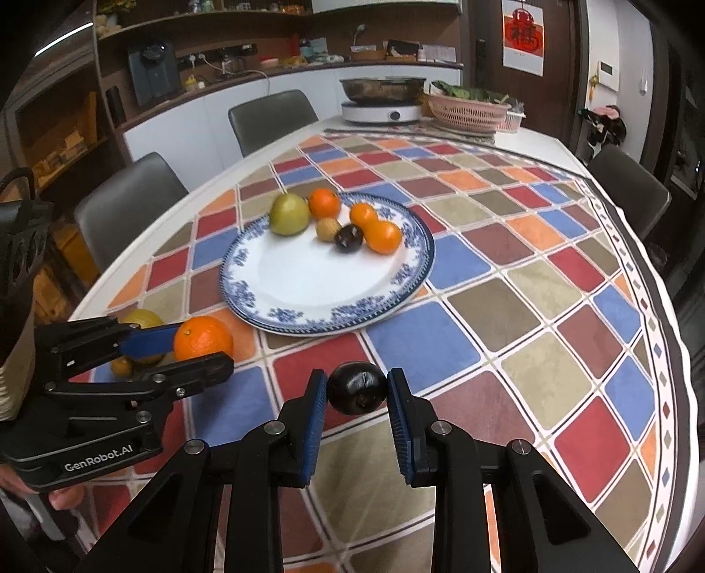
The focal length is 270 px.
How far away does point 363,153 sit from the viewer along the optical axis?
47.9 cm

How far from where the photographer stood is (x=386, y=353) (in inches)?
7.65

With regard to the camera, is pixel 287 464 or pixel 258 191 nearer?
pixel 287 464

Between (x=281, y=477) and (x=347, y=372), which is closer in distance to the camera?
(x=281, y=477)

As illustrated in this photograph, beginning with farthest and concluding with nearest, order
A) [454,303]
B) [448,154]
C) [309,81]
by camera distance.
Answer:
[309,81]
[448,154]
[454,303]

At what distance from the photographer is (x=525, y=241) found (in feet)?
0.888

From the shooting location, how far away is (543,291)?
0.220 metres

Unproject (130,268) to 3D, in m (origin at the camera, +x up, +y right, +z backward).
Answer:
(0.055, -0.351, -0.310)

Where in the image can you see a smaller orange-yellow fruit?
(120, 366)

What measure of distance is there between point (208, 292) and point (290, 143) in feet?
1.702

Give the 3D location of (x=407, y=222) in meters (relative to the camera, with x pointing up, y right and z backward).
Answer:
(0.087, 0.055, -0.281)

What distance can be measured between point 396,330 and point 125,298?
0.344 m

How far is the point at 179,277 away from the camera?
0.911 ft

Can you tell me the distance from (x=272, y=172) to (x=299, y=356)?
406 millimetres

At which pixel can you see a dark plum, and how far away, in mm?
(356, 387), 110 mm

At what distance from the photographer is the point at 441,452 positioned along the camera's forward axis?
7.0 centimetres

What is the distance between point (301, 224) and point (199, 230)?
184 mm

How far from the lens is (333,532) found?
4.56 inches

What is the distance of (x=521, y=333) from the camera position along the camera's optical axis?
19.4cm
